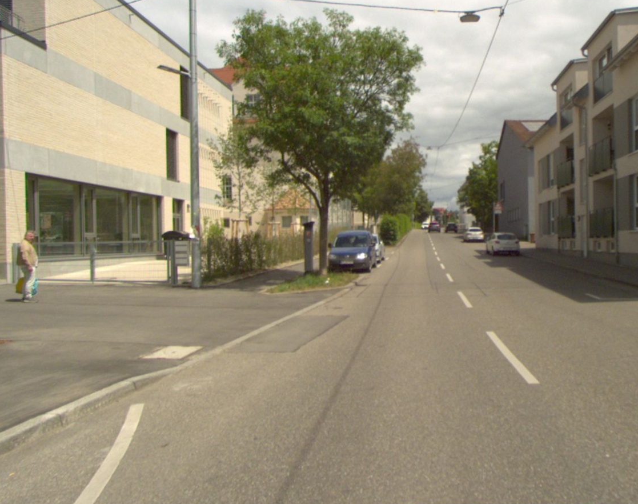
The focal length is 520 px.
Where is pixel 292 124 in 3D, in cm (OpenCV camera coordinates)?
(-55, -334, 1393)

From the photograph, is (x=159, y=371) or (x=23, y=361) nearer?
(x=159, y=371)

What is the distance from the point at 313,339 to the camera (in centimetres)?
886

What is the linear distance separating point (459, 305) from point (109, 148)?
1747cm

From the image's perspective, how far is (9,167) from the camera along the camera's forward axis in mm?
18360

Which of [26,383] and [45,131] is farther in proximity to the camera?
[45,131]

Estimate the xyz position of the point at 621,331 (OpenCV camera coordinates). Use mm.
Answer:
(5182, 1365, 8088)

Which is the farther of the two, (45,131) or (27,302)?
(45,131)

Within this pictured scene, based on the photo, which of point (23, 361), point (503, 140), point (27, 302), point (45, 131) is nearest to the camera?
point (23, 361)

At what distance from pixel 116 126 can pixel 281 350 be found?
1892 cm

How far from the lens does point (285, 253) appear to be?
2430 centimetres

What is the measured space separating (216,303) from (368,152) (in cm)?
637

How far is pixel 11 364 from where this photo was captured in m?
7.75

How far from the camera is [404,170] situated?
4671 cm

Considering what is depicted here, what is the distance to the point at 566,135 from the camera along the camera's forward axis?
26.4 metres

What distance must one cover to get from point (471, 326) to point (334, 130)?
7.94 m

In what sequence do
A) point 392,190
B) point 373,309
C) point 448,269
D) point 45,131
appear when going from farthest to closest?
point 392,190 > point 448,269 > point 45,131 > point 373,309

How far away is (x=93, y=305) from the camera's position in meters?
13.7

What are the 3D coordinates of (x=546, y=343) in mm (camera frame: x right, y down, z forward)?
(3481, 1390, 7397)

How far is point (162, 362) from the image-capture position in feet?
25.4

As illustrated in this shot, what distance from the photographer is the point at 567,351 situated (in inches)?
266

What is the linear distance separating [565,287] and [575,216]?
1493 cm

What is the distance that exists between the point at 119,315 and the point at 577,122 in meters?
22.8
